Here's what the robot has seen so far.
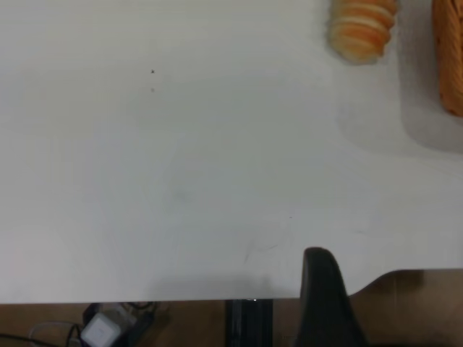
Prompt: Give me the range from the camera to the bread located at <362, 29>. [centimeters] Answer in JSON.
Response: {"estimate_cm": 43.6}

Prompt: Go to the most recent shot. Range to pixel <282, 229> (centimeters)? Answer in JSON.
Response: {"estimate_cm": 43.2}

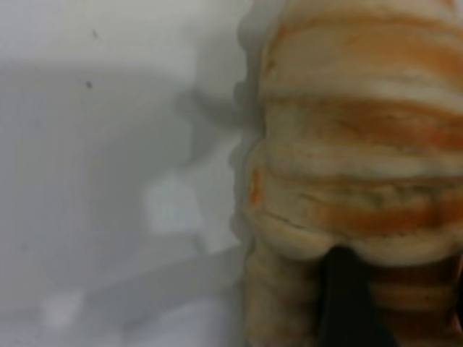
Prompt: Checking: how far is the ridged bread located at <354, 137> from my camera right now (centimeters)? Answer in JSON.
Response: {"estimate_cm": 10.4}

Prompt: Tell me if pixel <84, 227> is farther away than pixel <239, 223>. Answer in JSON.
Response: {"estimate": false}

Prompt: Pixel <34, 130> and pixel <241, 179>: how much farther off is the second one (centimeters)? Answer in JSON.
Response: {"estimate_cm": 2.8}

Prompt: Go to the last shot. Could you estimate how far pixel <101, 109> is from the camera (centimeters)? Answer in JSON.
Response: {"estimate_cm": 11.7}

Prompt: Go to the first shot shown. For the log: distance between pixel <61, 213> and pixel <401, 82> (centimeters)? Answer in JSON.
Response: {"estimate_cm": 36.8}

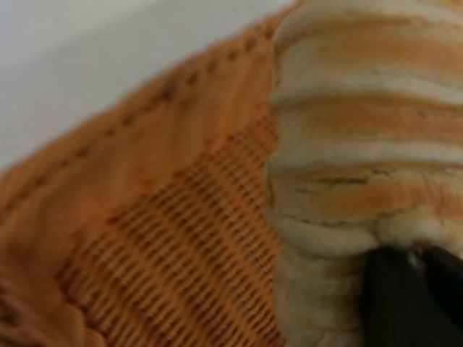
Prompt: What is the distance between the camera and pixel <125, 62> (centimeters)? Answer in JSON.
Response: {"estimate_cm": 29.2}

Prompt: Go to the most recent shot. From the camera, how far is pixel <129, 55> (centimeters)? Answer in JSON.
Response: {"estimate_cm": 29.5}

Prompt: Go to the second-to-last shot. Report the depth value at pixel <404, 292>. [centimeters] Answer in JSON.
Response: {"estimate_cm": 10.9}

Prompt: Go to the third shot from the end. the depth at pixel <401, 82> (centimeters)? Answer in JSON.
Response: {"estimate_cm": 46.5}

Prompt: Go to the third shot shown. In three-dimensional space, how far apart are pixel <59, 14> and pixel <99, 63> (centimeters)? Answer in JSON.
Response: {"estimate_cm": 3.7}

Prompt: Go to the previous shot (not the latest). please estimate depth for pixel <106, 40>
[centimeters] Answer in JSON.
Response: {"estimate_cm": 11.8}

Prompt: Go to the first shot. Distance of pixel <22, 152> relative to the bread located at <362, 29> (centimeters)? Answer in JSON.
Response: {"estimate_cm": 35.7}

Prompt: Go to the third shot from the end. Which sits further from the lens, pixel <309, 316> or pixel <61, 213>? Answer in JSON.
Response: {"estimate": "pixel <61, 213>"}

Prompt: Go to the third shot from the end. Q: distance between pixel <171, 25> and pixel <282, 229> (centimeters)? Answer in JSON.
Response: {"estimate_cm": 24.5}

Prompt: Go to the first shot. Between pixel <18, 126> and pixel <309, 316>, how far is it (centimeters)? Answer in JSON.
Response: {"estimate_cm": 43.5}

